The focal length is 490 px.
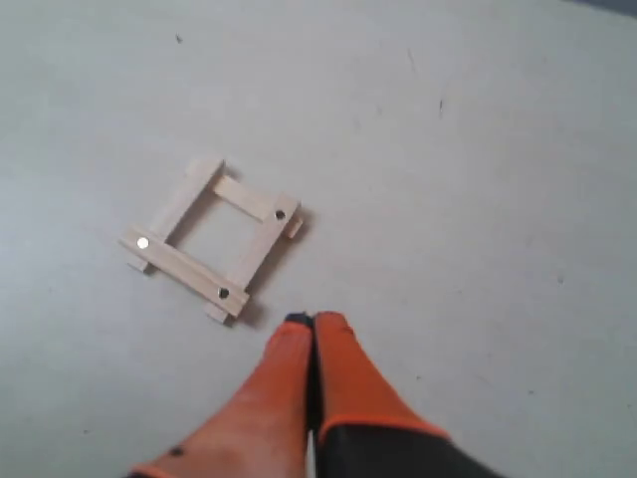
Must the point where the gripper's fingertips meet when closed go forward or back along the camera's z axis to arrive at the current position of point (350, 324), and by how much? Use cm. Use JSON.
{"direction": "forward", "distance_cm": 24.3}

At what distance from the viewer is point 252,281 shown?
376mm

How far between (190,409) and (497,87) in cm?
37.8

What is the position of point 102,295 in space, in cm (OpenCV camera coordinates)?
(-16.1, 5.7, 37.1)

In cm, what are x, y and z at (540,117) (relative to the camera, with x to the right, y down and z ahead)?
(20.2, -9.2, 44.6)

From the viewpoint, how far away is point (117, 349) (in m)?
0.354

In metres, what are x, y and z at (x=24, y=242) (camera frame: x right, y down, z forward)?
(-0.229, 0.019, 0.387)

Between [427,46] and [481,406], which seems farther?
[427,46]

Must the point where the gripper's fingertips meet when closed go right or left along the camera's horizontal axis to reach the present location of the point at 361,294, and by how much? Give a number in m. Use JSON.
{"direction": "right", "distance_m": 0.034}

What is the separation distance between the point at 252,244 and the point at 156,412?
133mm

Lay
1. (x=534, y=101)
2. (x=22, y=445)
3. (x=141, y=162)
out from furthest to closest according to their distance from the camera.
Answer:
(x=534, y=101) → (x=141, y=162) → (x=22, y=445)

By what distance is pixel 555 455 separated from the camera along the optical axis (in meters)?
0.326

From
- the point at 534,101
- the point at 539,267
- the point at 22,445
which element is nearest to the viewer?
the point at 22,445

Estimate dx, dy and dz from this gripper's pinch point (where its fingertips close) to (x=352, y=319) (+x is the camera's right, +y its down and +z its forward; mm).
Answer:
(27, 43, 245)

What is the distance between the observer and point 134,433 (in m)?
0.329

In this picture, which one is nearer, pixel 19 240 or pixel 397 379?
pixel 397 379

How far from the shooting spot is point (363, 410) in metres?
0.076

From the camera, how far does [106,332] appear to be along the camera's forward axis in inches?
14.13

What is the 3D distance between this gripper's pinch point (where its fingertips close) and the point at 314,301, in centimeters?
25.2

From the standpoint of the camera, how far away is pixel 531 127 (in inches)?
17.35

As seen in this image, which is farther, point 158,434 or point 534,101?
point 534,101

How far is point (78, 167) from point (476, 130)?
34.5cm

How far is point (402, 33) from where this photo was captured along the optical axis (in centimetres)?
48.5

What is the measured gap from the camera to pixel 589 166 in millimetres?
425

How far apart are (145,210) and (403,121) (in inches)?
9.26

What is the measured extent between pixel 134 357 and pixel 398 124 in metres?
0.287
